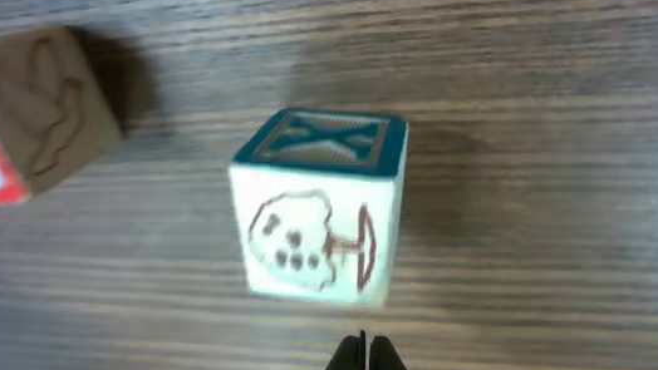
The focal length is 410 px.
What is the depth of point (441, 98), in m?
0.09
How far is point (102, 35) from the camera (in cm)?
9.1
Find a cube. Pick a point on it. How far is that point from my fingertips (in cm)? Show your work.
Where the fingertips would meet: at (365, 355), depth ≈ 9.5 cm
Cube: at (318, 163), depth ≈ 7.1 cm
Forward = object depth − fingertip depth = 7.1 − 9.5 = -2.4 cm
Right of the fingertips ≈ -0.8 cm
Down from the fingertips ≈ -4.2 cm
Distance = √(forward² + right² + down²) = √((-2.4)² + (-0.8)² + (-4.2)²) = 4.9 cm
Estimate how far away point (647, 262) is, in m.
0.10
